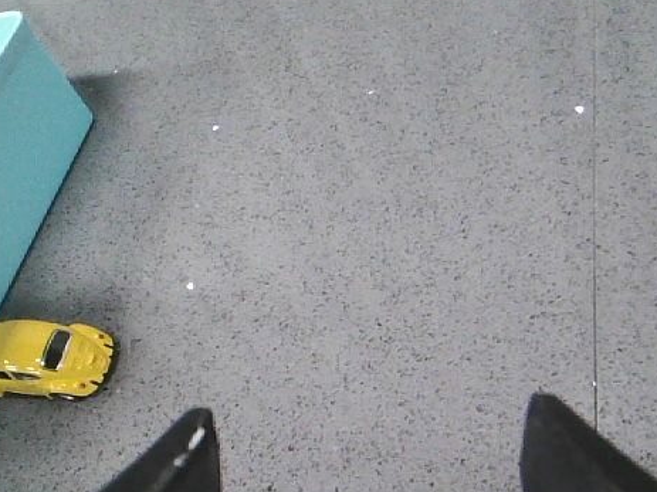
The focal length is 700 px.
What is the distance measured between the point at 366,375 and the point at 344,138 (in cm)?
18.3

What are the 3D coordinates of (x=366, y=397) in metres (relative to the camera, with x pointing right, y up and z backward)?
(0.021, -0.083, -0.380)

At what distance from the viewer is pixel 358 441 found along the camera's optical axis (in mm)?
368

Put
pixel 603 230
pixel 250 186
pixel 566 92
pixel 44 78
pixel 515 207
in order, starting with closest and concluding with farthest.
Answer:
1. pixel 603 230
2. pixel 515 207
3. pixel 566 92
4. pixel 250 186
5. pixel 44 78

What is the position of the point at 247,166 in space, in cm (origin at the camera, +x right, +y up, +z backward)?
(-5.8, 5.7, -51.1)

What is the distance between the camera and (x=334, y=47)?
550 millimetres

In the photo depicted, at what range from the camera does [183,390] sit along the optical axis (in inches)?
16.75

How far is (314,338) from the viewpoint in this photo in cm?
41.3

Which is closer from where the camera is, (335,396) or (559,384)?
(559,384)

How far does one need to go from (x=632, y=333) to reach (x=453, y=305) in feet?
0.312

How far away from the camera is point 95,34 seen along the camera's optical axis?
672 mm

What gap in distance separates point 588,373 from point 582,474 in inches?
11.07

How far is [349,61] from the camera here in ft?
1.759

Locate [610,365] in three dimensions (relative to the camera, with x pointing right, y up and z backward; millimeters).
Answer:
(142, -60, -344)

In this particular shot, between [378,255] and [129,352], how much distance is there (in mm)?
172

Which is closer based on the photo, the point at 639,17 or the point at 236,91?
the point at 639,17

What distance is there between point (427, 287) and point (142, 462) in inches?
12.68

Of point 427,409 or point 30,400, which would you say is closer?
point 427,409

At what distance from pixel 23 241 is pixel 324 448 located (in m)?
0.293

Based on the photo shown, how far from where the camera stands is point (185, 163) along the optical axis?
53.6 cm

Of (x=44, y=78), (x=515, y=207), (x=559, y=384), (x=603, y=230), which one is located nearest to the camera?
(x=559, y=384)

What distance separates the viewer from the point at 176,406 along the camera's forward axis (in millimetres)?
421

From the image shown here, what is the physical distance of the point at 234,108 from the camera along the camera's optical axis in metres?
0.551
